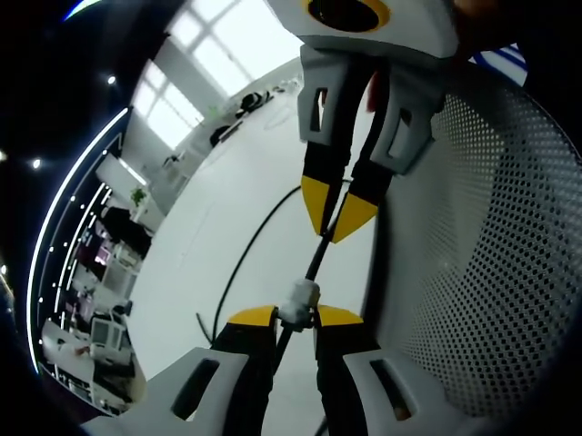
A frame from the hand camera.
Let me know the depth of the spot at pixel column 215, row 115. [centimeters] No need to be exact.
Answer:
265
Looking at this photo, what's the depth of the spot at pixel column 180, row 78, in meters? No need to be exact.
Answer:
2.09
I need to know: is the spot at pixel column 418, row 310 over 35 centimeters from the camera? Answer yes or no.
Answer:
No.
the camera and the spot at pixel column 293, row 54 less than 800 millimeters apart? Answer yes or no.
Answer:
No.
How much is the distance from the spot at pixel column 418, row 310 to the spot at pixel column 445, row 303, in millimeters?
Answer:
36
